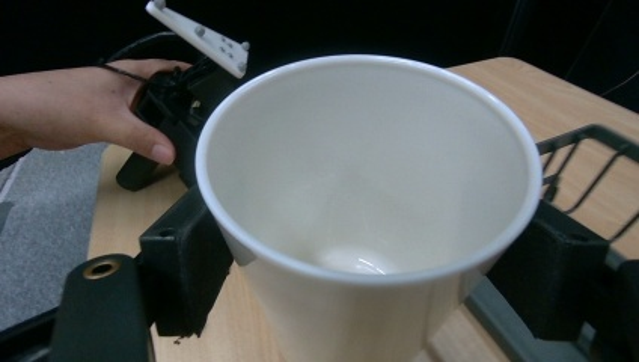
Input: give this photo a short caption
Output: gripper holding a white cup
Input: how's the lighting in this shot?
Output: fairly dim, with a dark background
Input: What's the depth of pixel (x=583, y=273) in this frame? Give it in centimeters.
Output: 6.6 centimetres.
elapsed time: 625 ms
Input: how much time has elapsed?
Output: 625 ms have elapsed.
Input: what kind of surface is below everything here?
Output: it's a light wooden tabletop.
